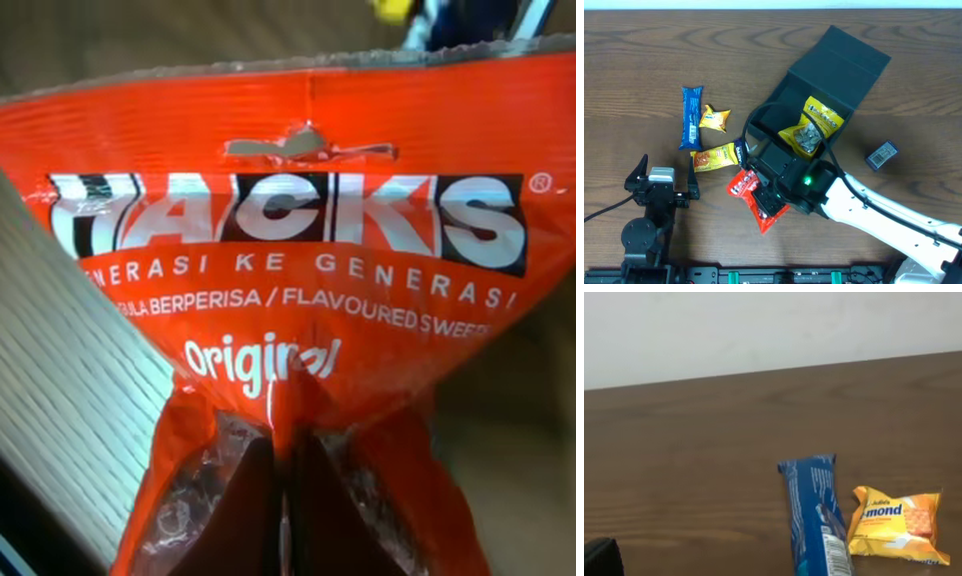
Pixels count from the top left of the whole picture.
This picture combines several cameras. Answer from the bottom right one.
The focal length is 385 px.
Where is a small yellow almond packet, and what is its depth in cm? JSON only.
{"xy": [896, 526], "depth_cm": 27.7}
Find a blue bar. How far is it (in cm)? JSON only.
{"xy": [819, 547], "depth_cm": 25.2}
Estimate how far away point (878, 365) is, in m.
0.58
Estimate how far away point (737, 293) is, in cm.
56.1
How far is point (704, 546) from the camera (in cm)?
31.6
